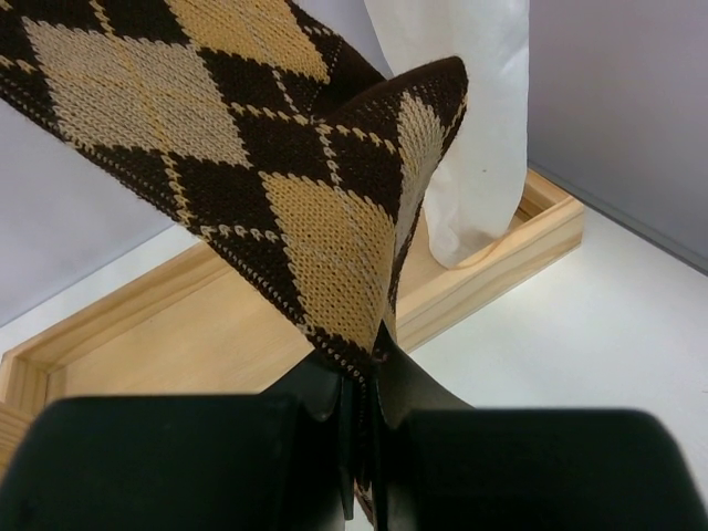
the spot at [239, 480] or the spot at [355, 137] nearer to camera
Reply in plain English. It looks like the spot at [239, 480] is nearer.
distance camera the spot at [616, 314]
I need it in cm. Round it. Reply in plain English. I'd estimate 34 centimetres.
Does the spot at [50, 60] appear deeper in the image than the spot at [513, 29]? no
Depth check: is the spot at [414, 56] in front of the spot at [80, 198] from the camera's point of view? yes
What's the length of the vector from the spot at [616, 314] to the spot at [414, 56] in cm? Round it. Reply in plain English. Around 26 centimetres.
Can you estimate how far the spot at [50, 60] is from the spot at [355, 137] in cm? Round it. Reply in plain English. 6 centimetres or so.
